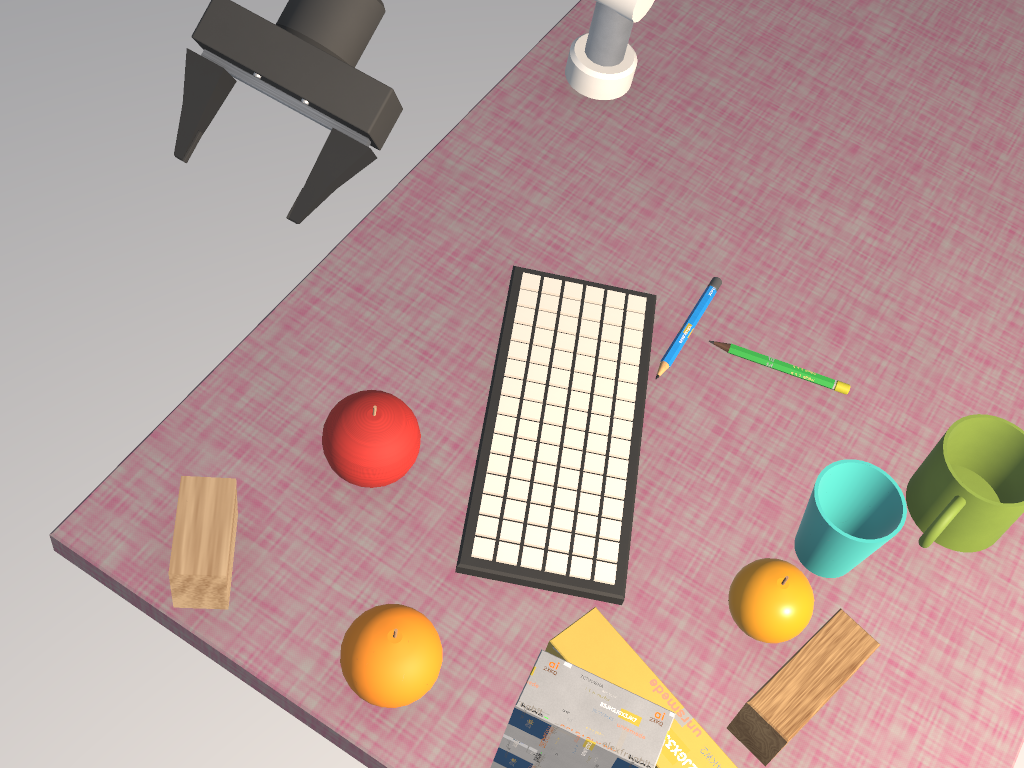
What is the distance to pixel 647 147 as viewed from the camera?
1.316m

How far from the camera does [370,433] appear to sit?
1.009m

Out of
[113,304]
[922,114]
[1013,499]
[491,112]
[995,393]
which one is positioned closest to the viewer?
[1013,499]

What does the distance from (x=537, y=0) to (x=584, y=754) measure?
1801 millimetres

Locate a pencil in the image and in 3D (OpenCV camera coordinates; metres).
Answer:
(689, 325), at (0.156, -0.051, 1.187)

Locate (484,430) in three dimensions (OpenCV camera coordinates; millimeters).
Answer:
(-22, 38, 1089)

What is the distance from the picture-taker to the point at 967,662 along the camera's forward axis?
1.050 m

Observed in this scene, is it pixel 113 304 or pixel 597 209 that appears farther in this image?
pixel 113 304

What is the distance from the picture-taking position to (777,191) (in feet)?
4.291

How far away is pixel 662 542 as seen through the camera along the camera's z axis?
1.071 metres

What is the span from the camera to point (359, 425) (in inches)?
39.80

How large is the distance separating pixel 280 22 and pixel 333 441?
32.2cm

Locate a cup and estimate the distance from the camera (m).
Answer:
(853, 511), 1.077 m

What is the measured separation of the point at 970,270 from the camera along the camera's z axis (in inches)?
50.62

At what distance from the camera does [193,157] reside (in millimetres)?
2058

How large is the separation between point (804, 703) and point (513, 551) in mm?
240

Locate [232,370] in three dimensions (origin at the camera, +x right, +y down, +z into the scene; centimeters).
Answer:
(-22.8, -1.1, 110.3)

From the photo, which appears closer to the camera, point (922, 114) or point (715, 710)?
point (715, 710)

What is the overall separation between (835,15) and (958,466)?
57.2 cm
